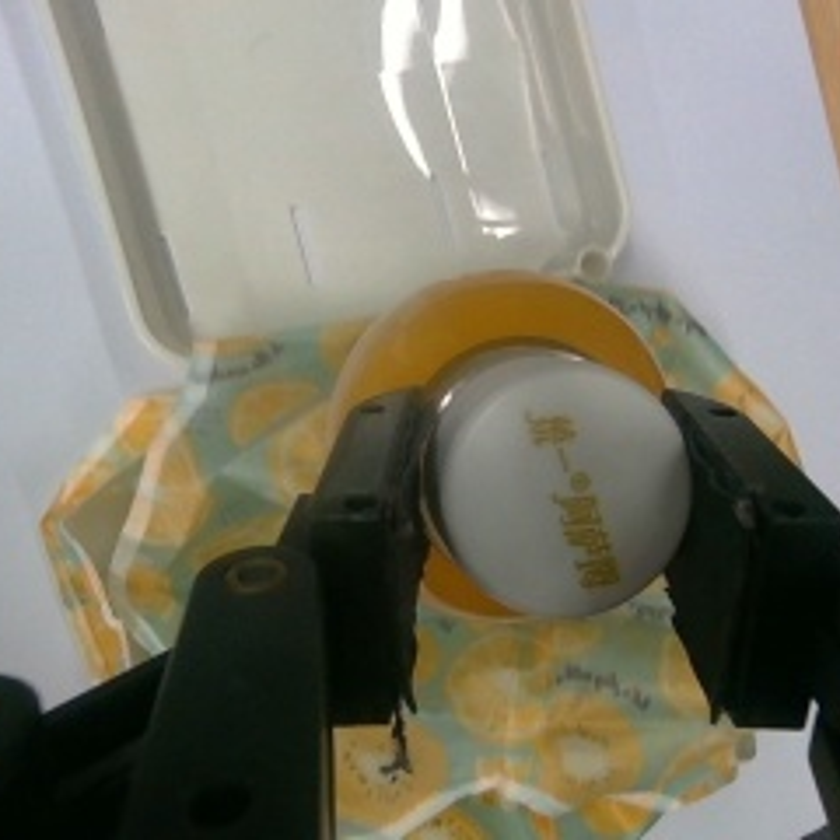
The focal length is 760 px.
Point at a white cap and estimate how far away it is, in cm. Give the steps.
Pixel: (561, 481)
Endpoints: (558, 355), (558, 614)
Size in pixels = 614 - 355 = 259 px
Physical size ≈ 3.1 cm
Distance from the camera = focal length · physical size / size in pixels = 760 · 3.1 / 259 = 9.1 cm
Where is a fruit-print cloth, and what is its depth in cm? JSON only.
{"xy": [565, 743], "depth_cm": 28.5}
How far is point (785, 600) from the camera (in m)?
0.08
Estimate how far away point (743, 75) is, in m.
0.38
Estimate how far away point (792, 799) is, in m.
0.41
